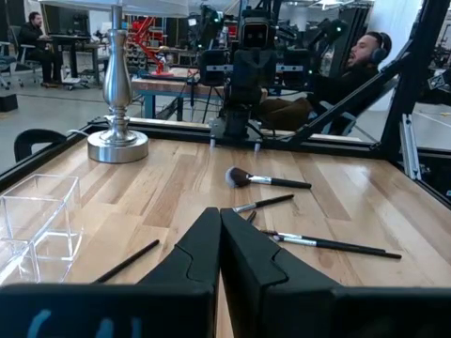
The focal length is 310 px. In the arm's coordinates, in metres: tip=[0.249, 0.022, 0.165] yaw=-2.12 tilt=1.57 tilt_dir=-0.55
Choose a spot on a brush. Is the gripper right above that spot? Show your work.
Brush: at (238, 177)
Going straight down, the gripper lands: below the image
Error right in the image ≈ 0.073 m
Error up in the image ≈ 0.414 m
Image right, in the arm's axes = (cos(yaw), sin(yaw)) = (cos(-2.12), sin(-2.12)) = (-0.522, -0.853)
Image up, in the arm's axes = (-sin(yaw), cos(yaw)) = (0.853, -0.522)
Move = error right × image right + error up × image up = 0.073 × (-0.522, -0.853) + 0.414 × (0.853, -0.522) = (0.315, -0.278) m
Target = tip + move = (0.249, 0.022) + (0.315, -0.278) = (0.564, -0.256) m
Length of the move = √(0.315² + (-0.278)²) = 0.420 m
Lined up (within 0.02 m)? 0.420 ≥ 0.02, so no
